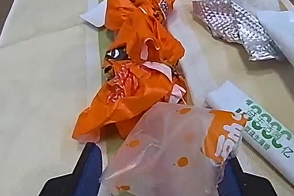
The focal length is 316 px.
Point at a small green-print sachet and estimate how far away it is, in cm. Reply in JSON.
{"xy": [275, 146], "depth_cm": 14.4}
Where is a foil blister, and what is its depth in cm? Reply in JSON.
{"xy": [235, 29], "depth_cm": 20.8}
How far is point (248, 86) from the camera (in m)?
0.185
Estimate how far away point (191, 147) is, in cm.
11.3
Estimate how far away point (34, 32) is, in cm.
25.6
